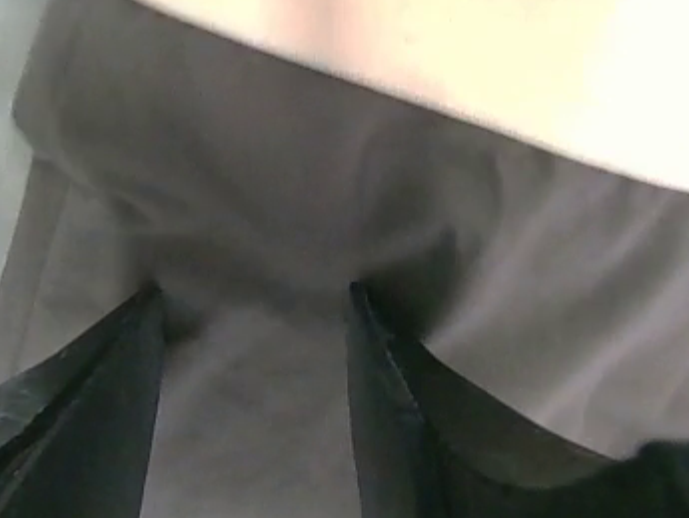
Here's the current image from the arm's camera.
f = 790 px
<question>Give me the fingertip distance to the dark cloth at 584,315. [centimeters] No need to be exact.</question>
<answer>about 6 cm</answer>
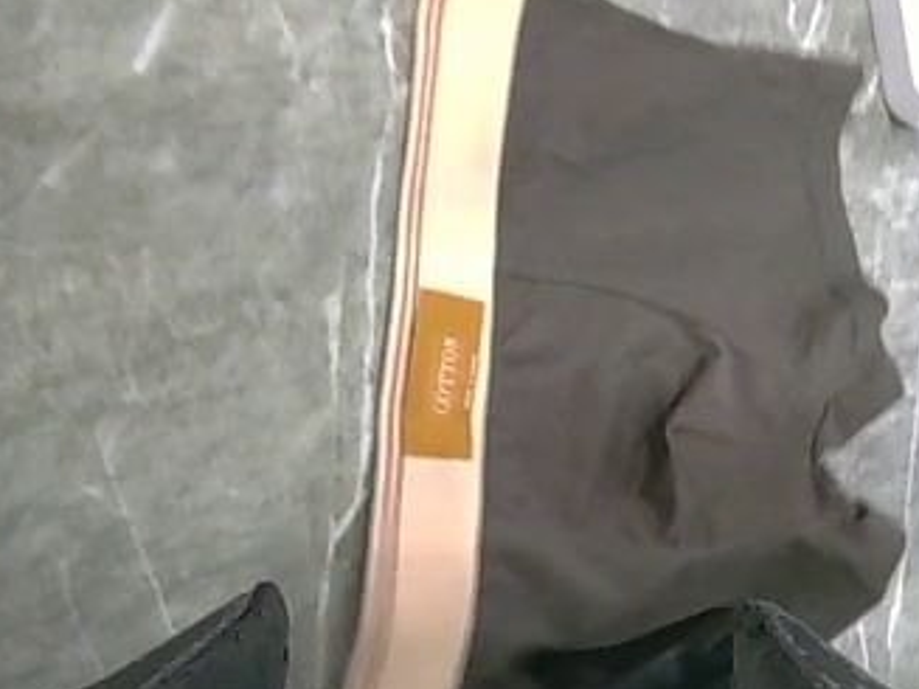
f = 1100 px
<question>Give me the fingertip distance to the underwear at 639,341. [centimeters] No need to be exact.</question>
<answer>about 29 cm</answer>
